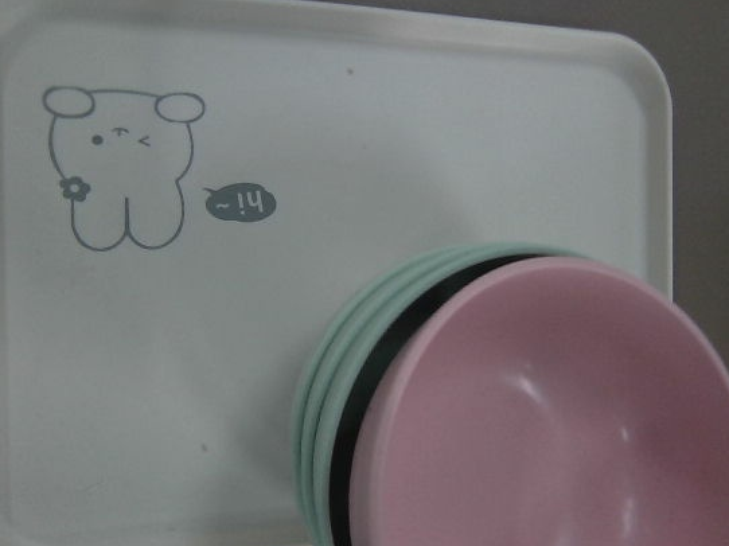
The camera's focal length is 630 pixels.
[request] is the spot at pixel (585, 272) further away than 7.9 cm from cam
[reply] Yep.
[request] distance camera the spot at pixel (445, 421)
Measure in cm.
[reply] Approx. 21.4 cm.
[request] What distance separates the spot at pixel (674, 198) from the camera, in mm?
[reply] Approx. 319 mm.
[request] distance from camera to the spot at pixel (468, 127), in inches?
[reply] Approx. 11.3 in.
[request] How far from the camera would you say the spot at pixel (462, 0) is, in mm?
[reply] Approx. 285 mm.
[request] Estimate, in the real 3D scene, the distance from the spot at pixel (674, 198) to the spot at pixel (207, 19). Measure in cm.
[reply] Approx. 23.8 cm.
